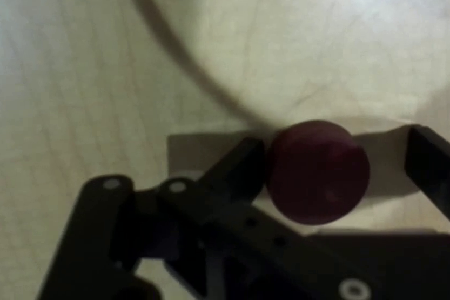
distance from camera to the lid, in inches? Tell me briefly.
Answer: The lid lies at roughly 5.7 inches from the camera.
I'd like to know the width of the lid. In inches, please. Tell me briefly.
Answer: To fit around the lid, the fingers should spread 1.5 inches.
